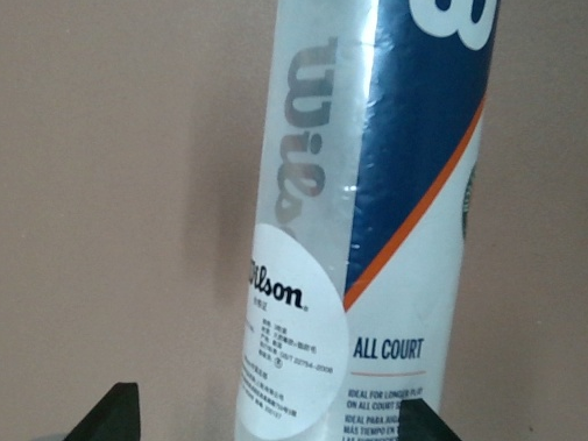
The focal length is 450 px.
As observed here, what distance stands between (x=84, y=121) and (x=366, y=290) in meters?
0.163

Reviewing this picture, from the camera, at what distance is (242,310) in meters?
0.211

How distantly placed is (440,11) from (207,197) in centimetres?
12.6

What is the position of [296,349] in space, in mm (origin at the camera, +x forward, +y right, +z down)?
(136, 1, 39)

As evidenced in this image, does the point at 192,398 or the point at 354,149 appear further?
the point at 192,398

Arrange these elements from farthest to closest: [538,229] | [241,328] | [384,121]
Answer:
[241,328]
[538,229]
[384,121]

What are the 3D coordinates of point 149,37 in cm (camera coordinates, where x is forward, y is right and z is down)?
(21.0, -6.6, -8.3)

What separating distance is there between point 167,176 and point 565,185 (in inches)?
6.88

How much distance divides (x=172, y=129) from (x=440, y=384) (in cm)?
15.6

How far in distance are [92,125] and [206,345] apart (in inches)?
4.64

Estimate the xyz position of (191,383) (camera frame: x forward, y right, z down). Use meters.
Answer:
(0.216, -0.050, 0.079)

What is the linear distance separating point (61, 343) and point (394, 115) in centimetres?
19.9

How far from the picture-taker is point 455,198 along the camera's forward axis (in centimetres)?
13.5

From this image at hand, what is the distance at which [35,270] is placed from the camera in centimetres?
22.5

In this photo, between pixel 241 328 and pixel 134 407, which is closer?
pixel 134 407

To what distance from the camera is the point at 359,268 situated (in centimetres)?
13.0

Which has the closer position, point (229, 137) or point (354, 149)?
point (354, 149)

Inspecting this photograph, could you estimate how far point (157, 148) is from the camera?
21.2 centimetres

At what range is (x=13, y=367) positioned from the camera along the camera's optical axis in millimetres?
230

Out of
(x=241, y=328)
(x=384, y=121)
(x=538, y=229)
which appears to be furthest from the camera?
(x=241, y=328)

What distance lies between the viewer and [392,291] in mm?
130

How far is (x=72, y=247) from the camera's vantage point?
0.222 meters

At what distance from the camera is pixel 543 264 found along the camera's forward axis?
19.0 cm
